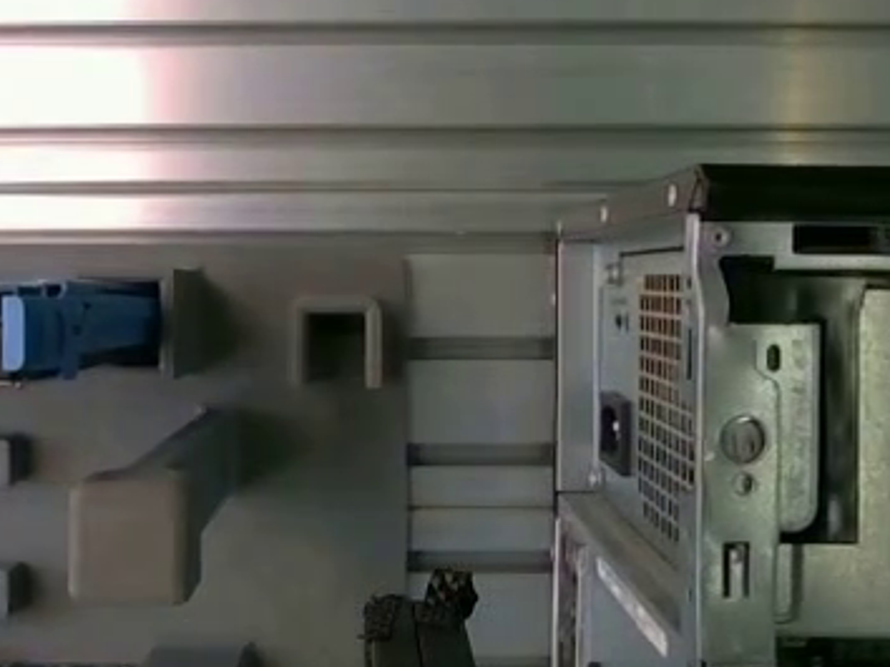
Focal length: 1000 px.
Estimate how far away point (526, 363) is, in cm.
37.3
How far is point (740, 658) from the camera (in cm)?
20.1
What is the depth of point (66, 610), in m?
0.366
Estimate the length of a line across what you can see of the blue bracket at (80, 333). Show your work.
True size ≈ 2.3 cm
Edges: (80, 283), (80, 371)
Size in the image = 371 - 283 = 88 px
